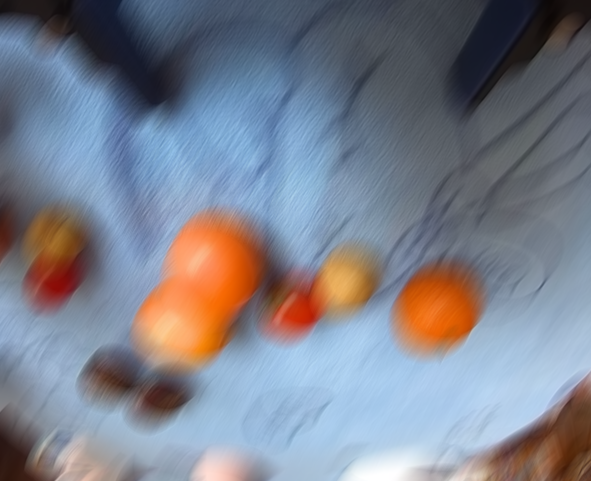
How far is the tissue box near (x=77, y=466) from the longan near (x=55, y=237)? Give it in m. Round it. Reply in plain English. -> distance from the tissue box near (x=77, y=466) to the longan near (x=55, y=237) is roughly 0.42 m
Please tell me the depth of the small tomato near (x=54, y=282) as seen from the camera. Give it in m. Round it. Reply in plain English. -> Measured from the camera, the small tomato near (x=54, y=282) is 0.14 m away.
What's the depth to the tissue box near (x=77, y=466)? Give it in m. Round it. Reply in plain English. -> The range from the camera to the tissue box near (x=77, y=466) is 0.33 m.
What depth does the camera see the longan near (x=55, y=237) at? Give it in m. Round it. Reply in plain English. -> Looking through the camera, the longan near (x=55, y=237) is about 0.12 m away.
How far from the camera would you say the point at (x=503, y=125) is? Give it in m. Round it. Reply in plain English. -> Looking through the camera, the point at (x=503, y=125) is about 0.11 m away.
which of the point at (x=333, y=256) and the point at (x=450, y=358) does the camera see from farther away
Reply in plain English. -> Between the point at (x=333, y=256) and the point at (x=450, y=358), the one lying at greater depth is the point at (x=450, y=358).
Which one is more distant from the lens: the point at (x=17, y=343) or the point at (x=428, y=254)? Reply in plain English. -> For the point at (x=17, y=343) versus the point at (x=428, y=254), the deeper object is the point at (x=17, y=343).
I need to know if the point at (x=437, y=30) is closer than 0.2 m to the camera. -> Yes
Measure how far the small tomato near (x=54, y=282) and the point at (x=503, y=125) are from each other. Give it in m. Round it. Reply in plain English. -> distance from the small tomato near (x=54, y=282) to the point at (x=503, y=125) is roughly 0.20 m
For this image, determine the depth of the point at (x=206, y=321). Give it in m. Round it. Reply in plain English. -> In this image, the depth of the point at (x=206, y=321) is roughly 0.15 m.
